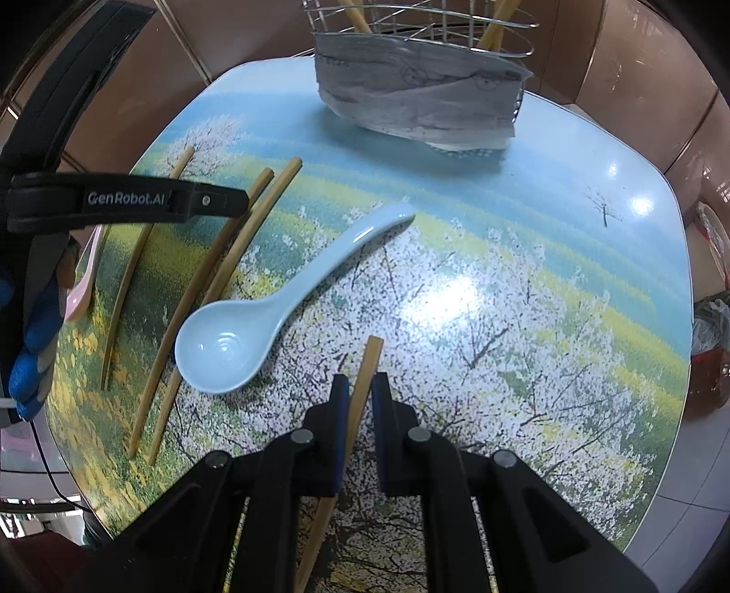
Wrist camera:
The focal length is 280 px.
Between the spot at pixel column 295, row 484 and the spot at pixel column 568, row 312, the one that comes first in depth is the spot at pixel column 295, row 484.
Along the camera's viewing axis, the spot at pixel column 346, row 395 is 0.10 m out.
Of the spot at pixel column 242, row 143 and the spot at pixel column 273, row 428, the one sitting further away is the spot at pixel column 242, row 143.
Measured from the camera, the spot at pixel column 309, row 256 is 0.16 m away.
